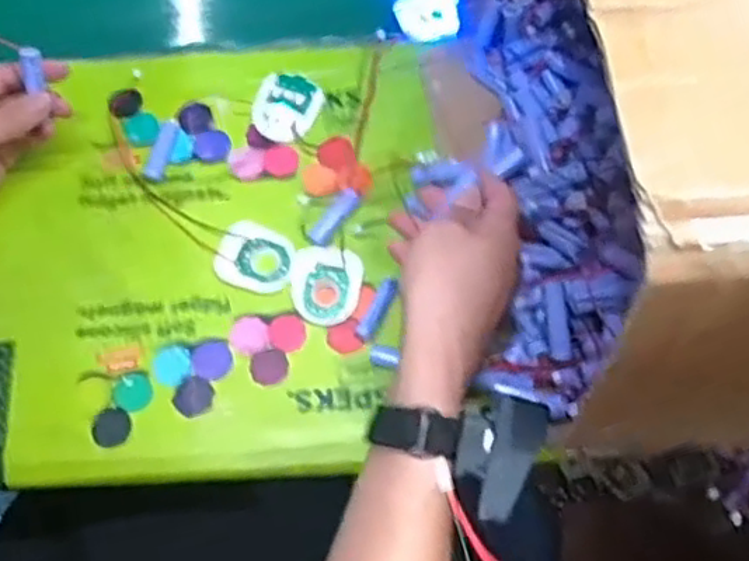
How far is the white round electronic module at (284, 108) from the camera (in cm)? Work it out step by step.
Opposite edges: (251, 107), (323, 107)
True size ≈ 5.8 cm
Apparent size = 323 − 251 = 72 px
Focal length ≈ 850 px
Distance = focal length × true size / apparent size = 850 × 5.8 / 72 = 68.5 cm
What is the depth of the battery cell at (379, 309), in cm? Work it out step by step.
Opposite edges: (394, 278), (361, 339)
True size ≈ 5.1 cm
Apparent size = √((394 − 361)² + (339 − 278)²) = 69 px
Distance = focal length × true size / apparent size = 850 × 5.1 / 69 = 62.8 cm
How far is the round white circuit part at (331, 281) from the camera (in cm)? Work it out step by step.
Opposite edges: (329, 246), (329, 327)
True size ≈ 6.0 cm
Apparent size = 327 − 246 = 81 px
Distance = focal length × true size / apparent size = 850 × 6.0 / 81 = 63.0 cm
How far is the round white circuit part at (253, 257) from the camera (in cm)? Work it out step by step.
Opposite edges: (217, 246), (290, 271)
True size ≈ 5.8 cm
Apparent size = √((290 − 217)² + (271 − 246)²) = 77 px
Distance = focal length × true size / apparent size = 850 × 5.8 / 77 = 64.0 cm
